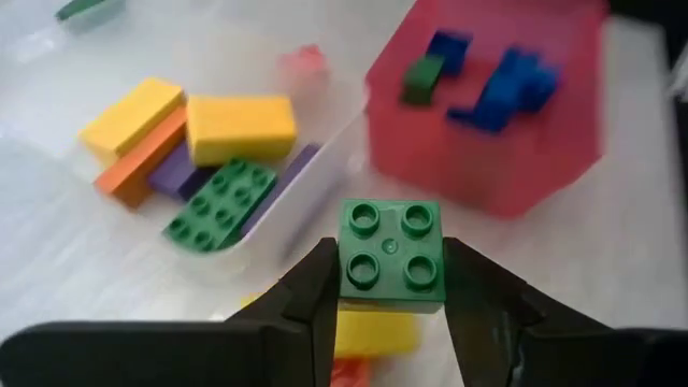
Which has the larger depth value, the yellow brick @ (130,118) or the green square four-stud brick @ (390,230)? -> the yellow brick
